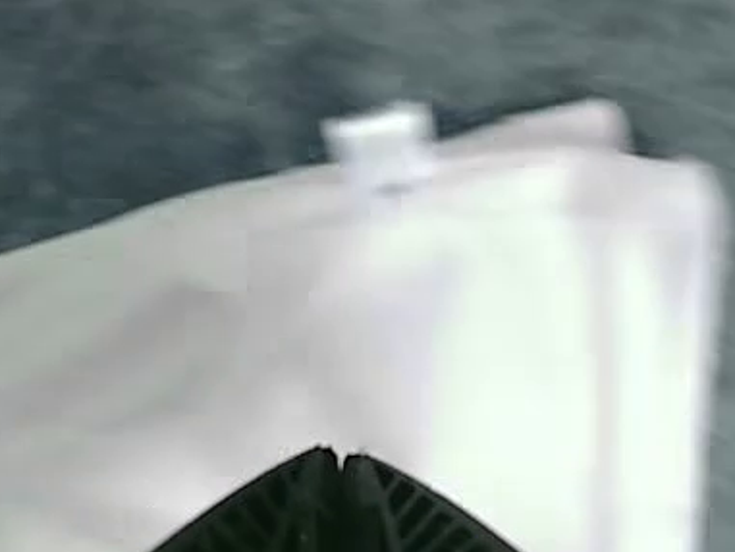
Estimate the true distance between the spot at (734, 336) and the spot at (544, 479).
Options: 1.2 cm | 4.6 cm | 2.3 cm
Answer:
4.6 cm
So how far away from us is the spot at (514, 500) in this picture?
Options: 10.8 cm | 17.5 cm | 46.6 cm | 28.6 cm
Answer:
17.5 cm
How long would a straight line from the spot at (718, 37) to the spot at (587, 246) be?
Options: 0.5 cm | 1.0 cm | 2.2 cm | 4.6 cm
Answer:
4.6 cm
